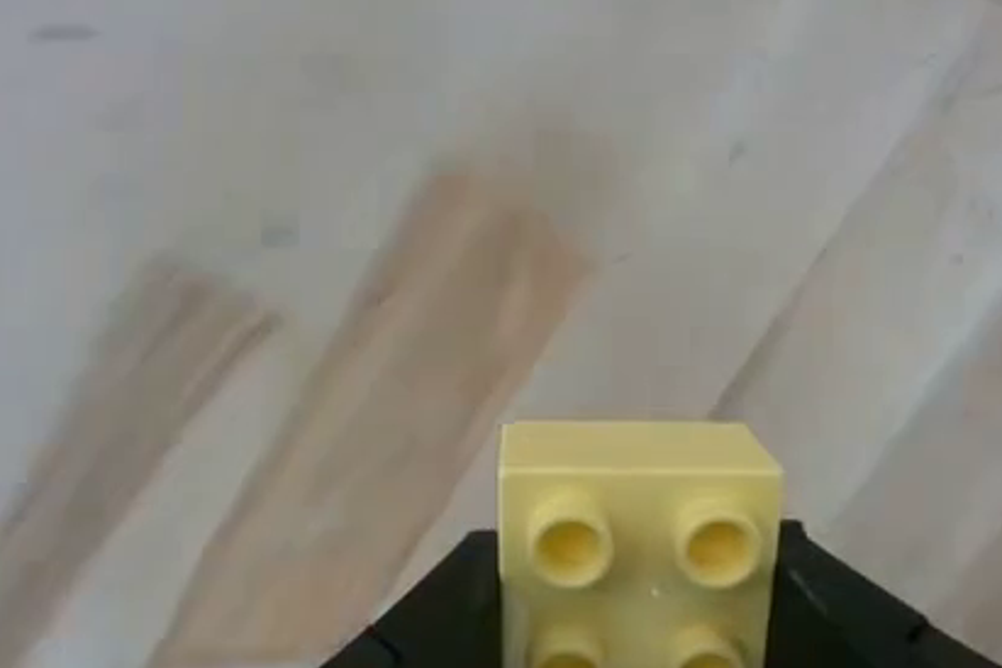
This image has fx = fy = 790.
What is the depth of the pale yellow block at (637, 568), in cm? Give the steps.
True size ≈ 3.1 cm
Edge pixels: (501, 568), (771, 568)
Apparent size = 771 - 501 = 270 px
Depth = focal length · true size / apparent size = 790 · 3.1 / 270 = 9.1 cm
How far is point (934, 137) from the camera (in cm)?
18.0
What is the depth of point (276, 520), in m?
0.19
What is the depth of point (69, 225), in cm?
16.5
